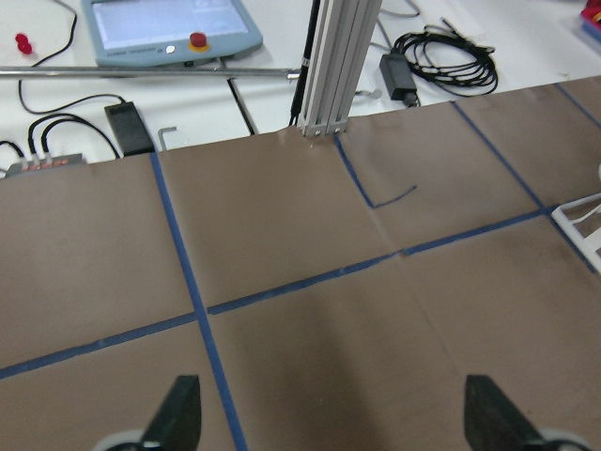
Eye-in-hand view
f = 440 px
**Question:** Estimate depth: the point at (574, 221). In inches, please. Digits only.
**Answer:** 23.8

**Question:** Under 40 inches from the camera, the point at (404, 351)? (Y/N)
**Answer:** Y

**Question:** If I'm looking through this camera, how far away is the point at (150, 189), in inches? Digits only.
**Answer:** 20.9

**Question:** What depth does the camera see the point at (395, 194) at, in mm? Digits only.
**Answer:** 585

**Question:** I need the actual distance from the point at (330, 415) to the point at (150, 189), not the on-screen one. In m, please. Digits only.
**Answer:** 0.331

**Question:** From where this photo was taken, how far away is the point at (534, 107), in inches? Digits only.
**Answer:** 29.3

